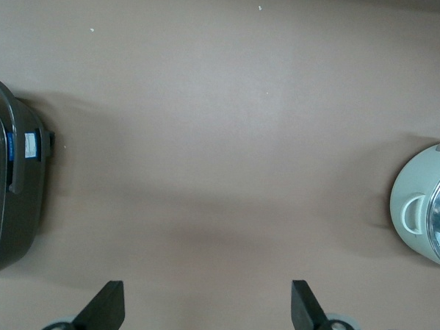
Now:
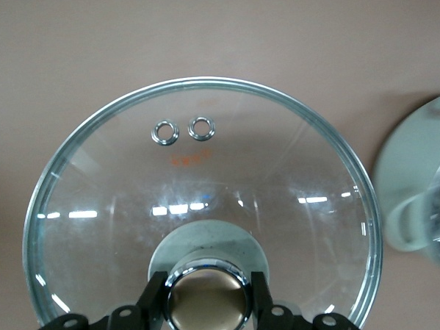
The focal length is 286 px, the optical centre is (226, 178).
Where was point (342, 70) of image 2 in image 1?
[383, 110]
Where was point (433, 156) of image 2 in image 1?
[438, 171]
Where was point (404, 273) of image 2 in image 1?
[399, 271]
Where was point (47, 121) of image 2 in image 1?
[176, 95]
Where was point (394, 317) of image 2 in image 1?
[385, 307]
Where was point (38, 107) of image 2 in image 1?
[174, 85]
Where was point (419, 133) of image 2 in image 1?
[429, 159]
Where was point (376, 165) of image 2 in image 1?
[395, 179]
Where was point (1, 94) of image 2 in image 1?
[152, 70]
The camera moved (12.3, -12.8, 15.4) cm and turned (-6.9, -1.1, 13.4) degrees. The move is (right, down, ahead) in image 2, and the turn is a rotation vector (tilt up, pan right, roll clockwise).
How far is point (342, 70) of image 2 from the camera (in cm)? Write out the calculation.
In image 1: (383, 110)
Lens distortion: small
With the camera's turn undone = (383, 110) rotated by (6.9, 1.1, -13.4) degrees = (372, 34)
Disparity in y = 34 − 70 = -36 px
Pixels from centre = 34 − 178 = -144 px
Depth = (focal length × move down − pixels from centre × move ahead) / disparity = (286 × (-12.8) − (-144) × 15.4) / (-36) = (-3660.8 − (-2217.6)) / (-36) = -1443.2 / (-36) = 40.1 cm
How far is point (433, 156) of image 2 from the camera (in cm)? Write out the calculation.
In image 1: (438, 171)
Lens distortion: small
With the camera's turn undone = (438, 171) rotated by (6.9, 1.1, -13.4) degrees = (439, 85)
Disparity in y = 85 − 156 = -71 px
Pixels from centre = 85 − 178 = -93 px
Depth = (focal length × move down − pixels from centre × move ahead) / disparity = (286 × (-12.8) − (-93) × 15.4) / (-71) = (-3660.8 − (-1432.2)) / (-71) = -2228.6 / (-71) = 31.4 cm
